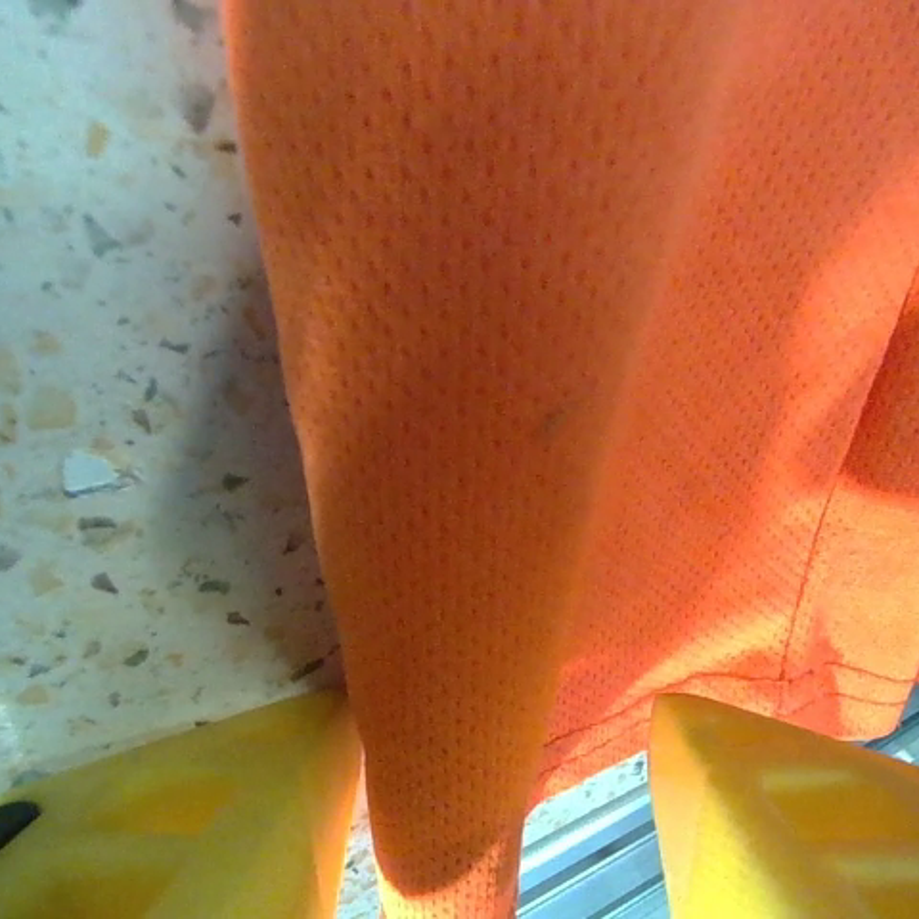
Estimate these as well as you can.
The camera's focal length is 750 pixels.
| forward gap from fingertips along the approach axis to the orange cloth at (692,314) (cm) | 1.0 |
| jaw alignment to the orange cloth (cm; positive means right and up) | (+2.0, +5.0) |
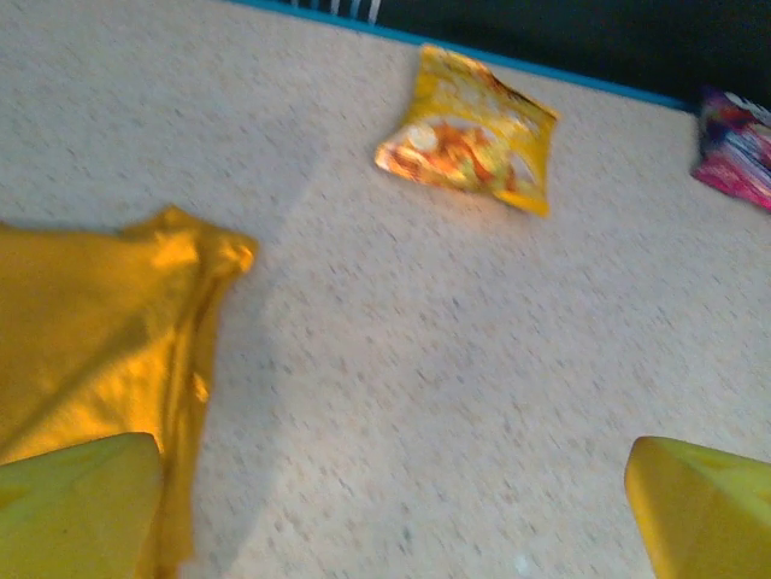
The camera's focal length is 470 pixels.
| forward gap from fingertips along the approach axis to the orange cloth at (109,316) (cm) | 12.5 |
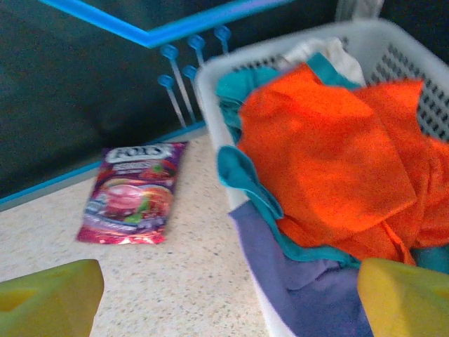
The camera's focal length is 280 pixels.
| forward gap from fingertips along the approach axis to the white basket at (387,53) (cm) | 31.2 |
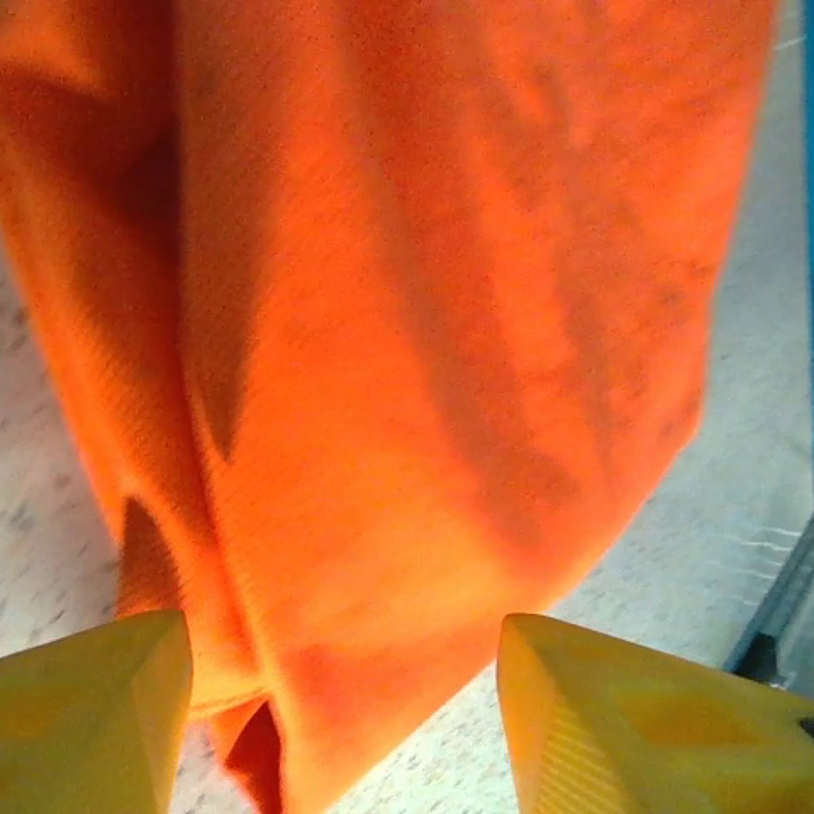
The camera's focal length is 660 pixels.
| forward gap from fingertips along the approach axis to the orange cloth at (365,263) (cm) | 4.5 |
